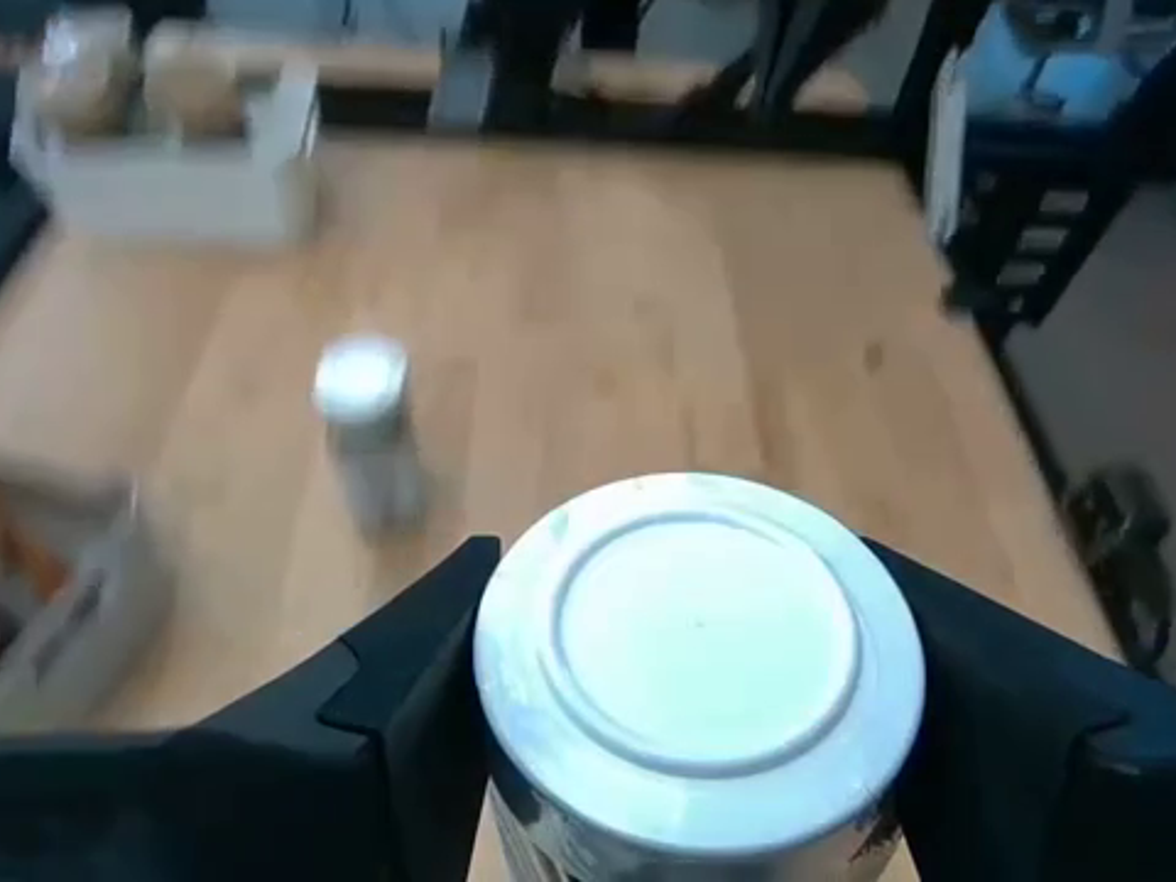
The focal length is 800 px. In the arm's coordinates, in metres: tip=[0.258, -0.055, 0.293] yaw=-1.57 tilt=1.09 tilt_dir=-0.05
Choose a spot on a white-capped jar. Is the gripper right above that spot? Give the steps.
White-capped jar: pixel (667, 660)
Where the gripper would land: (667, 587)
Gap right in the image ≈ -0.005 m
Gap up in the image ≈ -0.024 m
Image right, in the arm's axes = (cos(yaw), sin(yaw)) = (cos(-1.57), sin(-1.57)) = (0.001, -1.000)
Image up, in the arm's axes = (-sin(yaw), cos(yaw)) = (1.000, 0.001)
Move = gap right * image right + gap up * image up = -0.005 * (0.001, -1.000) + (-0.024) * (1.000, 0.001) = (-0.024, 0.005) m
New position = tip + move = (0.258, -0.055) + (-0.024, 0.005) = (0.234, -0.050) m
Length of the move = sqrt((-0.024)^2 + 0.005^2) = 0.025 m
Lined up (within 0.02 m)? 0.025 >= 0.02, so no
